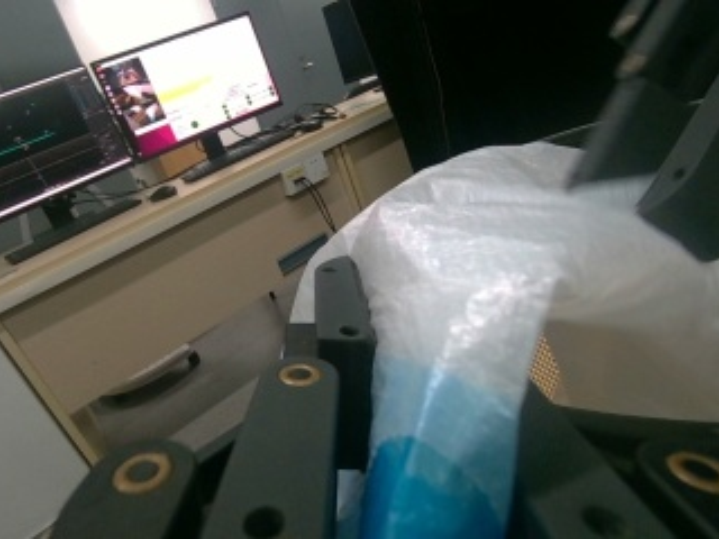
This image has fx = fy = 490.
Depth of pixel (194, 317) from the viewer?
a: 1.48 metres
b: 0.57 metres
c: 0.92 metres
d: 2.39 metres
a

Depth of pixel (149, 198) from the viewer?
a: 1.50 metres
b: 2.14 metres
a

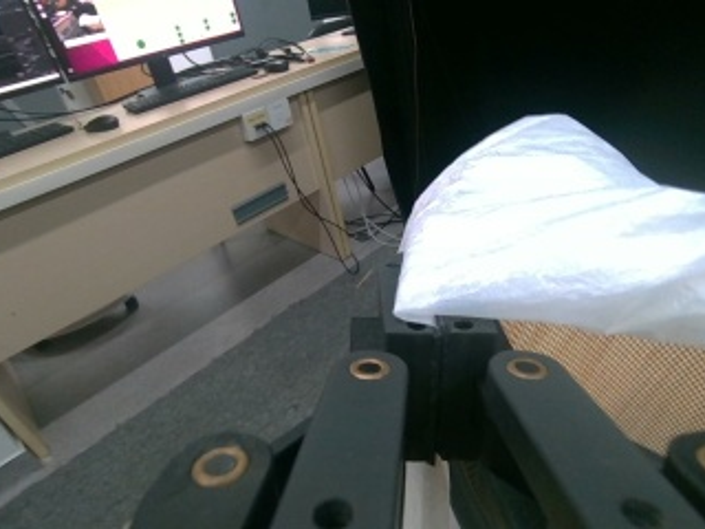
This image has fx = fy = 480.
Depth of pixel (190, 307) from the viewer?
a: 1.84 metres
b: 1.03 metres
a

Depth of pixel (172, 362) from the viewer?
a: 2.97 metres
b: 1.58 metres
b

